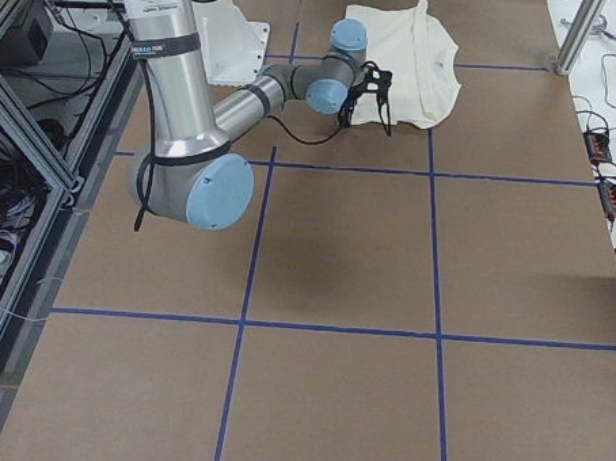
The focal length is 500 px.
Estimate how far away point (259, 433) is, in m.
0.905
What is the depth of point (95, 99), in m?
2.334
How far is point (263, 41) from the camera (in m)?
1.492
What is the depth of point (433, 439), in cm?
89.7
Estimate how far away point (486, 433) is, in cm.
90.5
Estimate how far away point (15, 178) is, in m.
2.047
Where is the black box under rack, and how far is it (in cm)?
(23, 44), 241.1 cm
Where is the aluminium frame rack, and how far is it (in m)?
(34, 72), 2.452 m
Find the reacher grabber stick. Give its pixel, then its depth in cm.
(601, 27), 169.3 cm
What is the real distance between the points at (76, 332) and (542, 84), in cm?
130.5
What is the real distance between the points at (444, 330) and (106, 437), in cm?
65.9
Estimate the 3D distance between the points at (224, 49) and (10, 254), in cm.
120.2
